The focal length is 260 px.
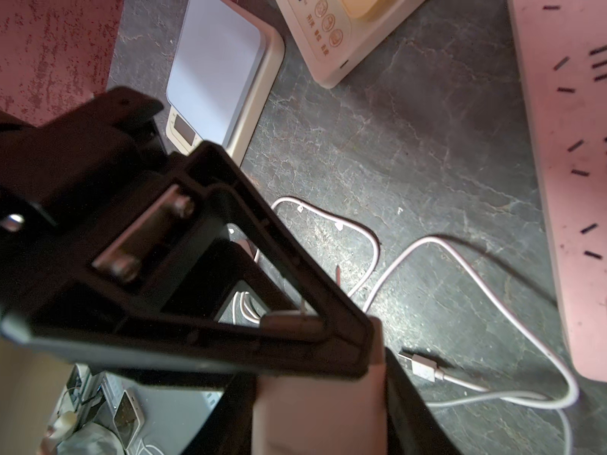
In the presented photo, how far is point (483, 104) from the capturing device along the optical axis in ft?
0.567

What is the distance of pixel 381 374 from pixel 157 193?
3.26 inches

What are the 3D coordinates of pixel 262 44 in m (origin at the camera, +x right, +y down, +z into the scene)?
(-0.038, -0.160, 0.237)

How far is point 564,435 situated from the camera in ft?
0.561

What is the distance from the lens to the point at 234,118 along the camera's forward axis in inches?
10.62

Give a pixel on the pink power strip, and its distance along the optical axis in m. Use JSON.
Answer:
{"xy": [602, 197], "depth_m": 0.128}

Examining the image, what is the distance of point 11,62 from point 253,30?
1.601 feet

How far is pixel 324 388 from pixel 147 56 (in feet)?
1.673

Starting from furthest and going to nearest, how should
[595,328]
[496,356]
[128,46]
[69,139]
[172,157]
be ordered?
[128,46] → [496,356] → [595,328] → [172,157] → [69,139]

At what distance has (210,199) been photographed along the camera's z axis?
8.3 centimetres

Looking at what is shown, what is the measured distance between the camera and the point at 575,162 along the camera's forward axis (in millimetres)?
132

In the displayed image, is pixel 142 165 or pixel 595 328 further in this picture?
pixel 595 328

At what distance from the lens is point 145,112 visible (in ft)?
0.283

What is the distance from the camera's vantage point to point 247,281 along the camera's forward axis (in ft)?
0.420

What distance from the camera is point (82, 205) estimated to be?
73 mm

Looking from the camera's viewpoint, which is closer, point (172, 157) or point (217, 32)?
point (172, 157)

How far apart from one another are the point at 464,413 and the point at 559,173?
18.3 centimetres

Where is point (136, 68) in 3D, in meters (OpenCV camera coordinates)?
(-0.276, -0.246, 0.428)
